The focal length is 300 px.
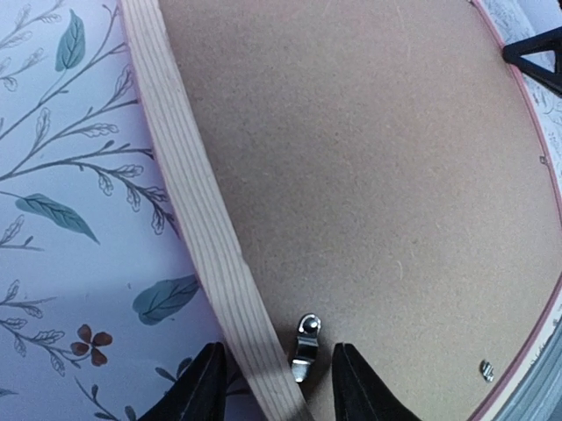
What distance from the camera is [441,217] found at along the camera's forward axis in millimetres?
134

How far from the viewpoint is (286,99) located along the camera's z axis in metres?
0.114

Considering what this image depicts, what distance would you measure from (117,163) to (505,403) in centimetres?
27.5

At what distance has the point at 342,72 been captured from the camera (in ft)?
0.417

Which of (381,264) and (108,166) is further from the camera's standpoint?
(381,264)

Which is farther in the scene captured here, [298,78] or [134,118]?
[298,78]

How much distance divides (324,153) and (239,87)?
42 mm

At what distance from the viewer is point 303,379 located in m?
0.099

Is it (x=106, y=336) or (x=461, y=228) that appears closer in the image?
(x=106, y=336)

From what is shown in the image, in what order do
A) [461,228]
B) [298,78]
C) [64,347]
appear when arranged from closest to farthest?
1. [64,347]
2. [298,78]
3. [461,228]

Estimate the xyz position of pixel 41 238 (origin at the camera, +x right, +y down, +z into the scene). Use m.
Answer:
(-0.080, 0.011, 0.079)

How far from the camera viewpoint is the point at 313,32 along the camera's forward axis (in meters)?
0.125

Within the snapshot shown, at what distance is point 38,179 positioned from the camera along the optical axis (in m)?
0.081

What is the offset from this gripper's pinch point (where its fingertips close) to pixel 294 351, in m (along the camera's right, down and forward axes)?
(0.006, 0.000, 0.006)

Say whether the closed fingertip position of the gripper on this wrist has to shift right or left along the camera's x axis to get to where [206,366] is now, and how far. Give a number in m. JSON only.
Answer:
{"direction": "left", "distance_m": 0.021}

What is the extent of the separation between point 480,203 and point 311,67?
124 mm

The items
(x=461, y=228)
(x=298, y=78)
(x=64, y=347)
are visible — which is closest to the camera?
(x=64, y=347)

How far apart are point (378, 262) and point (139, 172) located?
0.098 meters

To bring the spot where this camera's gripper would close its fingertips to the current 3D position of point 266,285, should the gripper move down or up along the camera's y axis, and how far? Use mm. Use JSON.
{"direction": "up", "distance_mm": 25}

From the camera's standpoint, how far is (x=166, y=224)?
97 mm

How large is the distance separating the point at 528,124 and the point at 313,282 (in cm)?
26.0

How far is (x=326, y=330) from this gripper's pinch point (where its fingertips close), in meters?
0.021

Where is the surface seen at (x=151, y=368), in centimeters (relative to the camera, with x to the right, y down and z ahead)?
(-4.4, 5.6, 8.6)

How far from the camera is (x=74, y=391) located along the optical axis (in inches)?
2.91

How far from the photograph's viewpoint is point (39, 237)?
3.12 inches

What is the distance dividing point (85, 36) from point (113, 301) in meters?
0.106

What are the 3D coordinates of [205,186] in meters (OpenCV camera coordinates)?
(-0.023, -0.006, 0.090)
